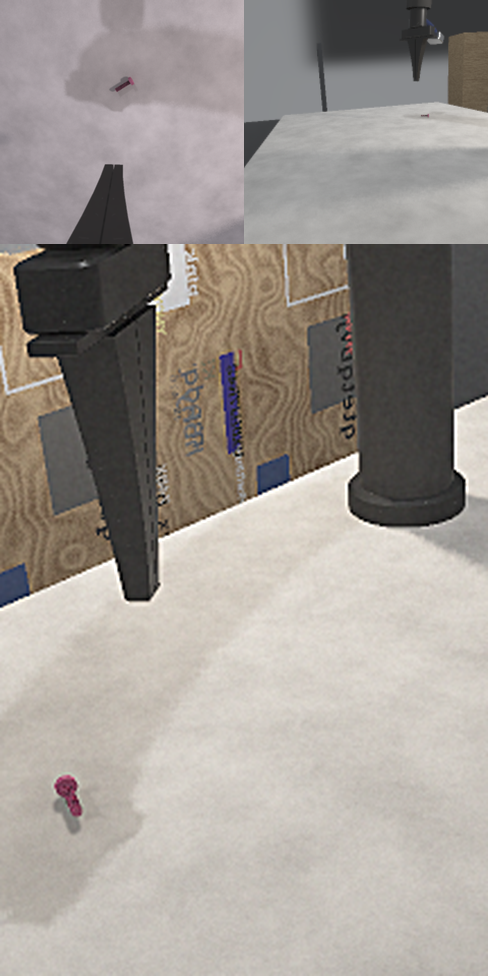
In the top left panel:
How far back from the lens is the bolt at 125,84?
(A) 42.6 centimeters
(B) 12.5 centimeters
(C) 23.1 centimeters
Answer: (C)
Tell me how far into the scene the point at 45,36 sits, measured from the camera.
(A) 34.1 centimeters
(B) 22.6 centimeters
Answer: (B)
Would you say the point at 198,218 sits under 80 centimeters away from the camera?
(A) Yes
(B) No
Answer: (A)
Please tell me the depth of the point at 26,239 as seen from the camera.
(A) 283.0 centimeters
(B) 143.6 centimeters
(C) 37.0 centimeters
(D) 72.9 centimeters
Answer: (C)
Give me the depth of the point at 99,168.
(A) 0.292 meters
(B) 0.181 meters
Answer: (A)
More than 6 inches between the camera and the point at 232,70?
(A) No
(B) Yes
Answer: (B)
